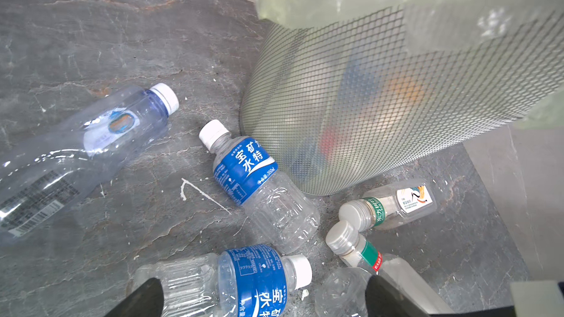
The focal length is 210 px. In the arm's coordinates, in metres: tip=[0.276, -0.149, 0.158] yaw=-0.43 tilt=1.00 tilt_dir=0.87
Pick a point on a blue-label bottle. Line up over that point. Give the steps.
Blue-label bottle: pixel (253, 305)
Where the gripper would land: (221, 292)
Gap right in the image ≈ 0.027 m
Gap up in the image ≈ -0.009 m
Image right, in the arm's axes = (cos(yaw), sin(yaw)) = (cos(-0.43), sin(-0.43)) = (0.909, -0.417)
Image up, in the arm's axes = (-sin(yaw), cos(yaw)) = (0.417, 0.909)
Move = gap right · image right + gap up · image up = 0.027 · (0.909, -0.417) + (-0.009) · (0.417, 0.909) = (0.021, -0.019) m
New position = tip + move = (0.276, -0.149) + (0.021, -0.019) = (0.297, -0.168) m
Length of the move = √(0.021² + (-0.019)²) = 0.028 m
Already lined up (within 0.02 m)? 0.028 ≥ 0.02, so no
